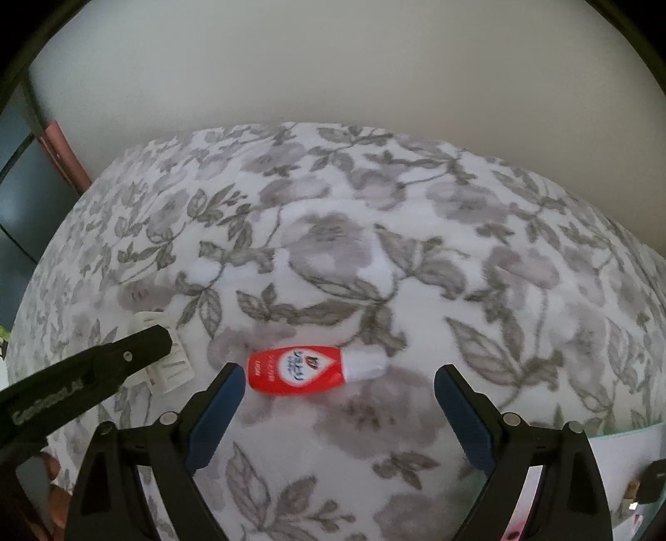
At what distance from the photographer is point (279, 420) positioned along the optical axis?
0.435ft

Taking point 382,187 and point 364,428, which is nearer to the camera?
point 364,428

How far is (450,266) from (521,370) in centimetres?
8.4

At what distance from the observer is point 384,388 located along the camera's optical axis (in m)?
0.136

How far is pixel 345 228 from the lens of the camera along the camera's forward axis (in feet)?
0.578

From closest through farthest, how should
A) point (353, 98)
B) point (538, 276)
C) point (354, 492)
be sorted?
1. point (354, 492)
2. point (538, 276)
3. point (353, 98)

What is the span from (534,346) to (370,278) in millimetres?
125

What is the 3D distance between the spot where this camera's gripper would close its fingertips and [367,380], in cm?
2.2

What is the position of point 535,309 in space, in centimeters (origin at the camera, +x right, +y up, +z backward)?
(13.4, -1.1, -13.6)

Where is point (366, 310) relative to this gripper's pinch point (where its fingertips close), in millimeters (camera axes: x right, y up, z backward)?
(17, 26, -29)

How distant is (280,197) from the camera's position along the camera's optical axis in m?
0.218

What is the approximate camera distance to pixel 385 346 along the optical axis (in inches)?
5.76

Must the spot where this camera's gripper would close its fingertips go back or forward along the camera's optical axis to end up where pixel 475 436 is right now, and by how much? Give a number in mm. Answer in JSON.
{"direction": "back", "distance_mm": 62}

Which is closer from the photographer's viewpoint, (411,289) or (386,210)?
(411,289)

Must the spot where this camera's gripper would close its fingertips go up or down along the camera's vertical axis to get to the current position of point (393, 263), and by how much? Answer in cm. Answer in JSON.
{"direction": "up", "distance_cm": 5.6}

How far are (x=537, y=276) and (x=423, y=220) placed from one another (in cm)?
10.3

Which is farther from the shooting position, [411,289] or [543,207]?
[543,207]

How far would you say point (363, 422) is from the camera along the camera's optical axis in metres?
0.128

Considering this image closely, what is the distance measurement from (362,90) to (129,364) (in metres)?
0.362

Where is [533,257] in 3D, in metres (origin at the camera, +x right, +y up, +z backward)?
(0.159, 0.029, -0.162)

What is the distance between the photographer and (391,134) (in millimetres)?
253

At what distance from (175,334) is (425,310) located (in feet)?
0.548

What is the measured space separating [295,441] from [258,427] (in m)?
0.024

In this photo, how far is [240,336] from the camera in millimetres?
159

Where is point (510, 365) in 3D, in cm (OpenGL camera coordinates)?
(10.8, -4.5, -13.0)

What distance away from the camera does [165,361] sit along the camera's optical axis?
13.2cm

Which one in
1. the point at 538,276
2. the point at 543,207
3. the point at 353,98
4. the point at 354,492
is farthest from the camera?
the point at 353,98
